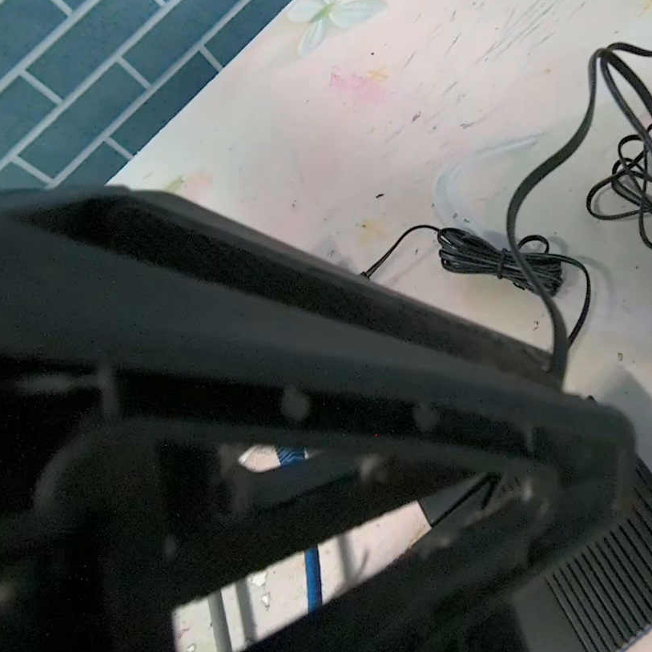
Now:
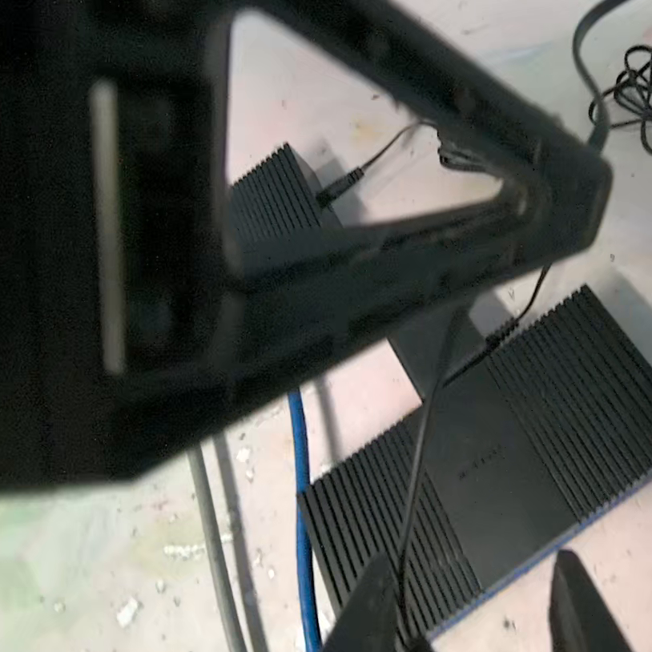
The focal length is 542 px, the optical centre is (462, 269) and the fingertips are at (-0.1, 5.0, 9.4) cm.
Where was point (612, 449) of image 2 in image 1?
[631, 584]
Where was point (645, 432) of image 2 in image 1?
out of view
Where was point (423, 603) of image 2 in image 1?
out of view
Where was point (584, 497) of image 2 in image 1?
[603, 640]
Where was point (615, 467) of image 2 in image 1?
[635, 602]
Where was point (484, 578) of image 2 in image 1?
out of view
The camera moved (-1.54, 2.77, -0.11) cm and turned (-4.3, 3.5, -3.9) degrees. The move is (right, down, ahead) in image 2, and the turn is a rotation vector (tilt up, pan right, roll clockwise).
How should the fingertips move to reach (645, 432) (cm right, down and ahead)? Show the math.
In image 1: out of view, so can't triangulate
Depth ≈ 18.7 cm
Right of the camera ≈ 6.3 cm
Down from the camera ≈ 5.2 cm
Offset = (right, down, depth) - fingertips = (6.3, 5.2, 18.7) - (-0.1, 5.0, 9.4) = (6.4, 0.2, 9.3) cm
Between the fingers? no
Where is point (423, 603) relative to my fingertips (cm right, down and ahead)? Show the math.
In image 1: out of view, so can't triangulate
Depth ≈ 18.5 cm
Right of the camera ≈ -1.4 cm
Down from the camera ≈ 10.6 cm
Offset = (right, down, depth) - fingertips = (-1.4, 10.6, 18.5) - (-0.1, 5.0, 9.4) = (-1.3, 5.6, 9.1) cm
Between the fingers? no
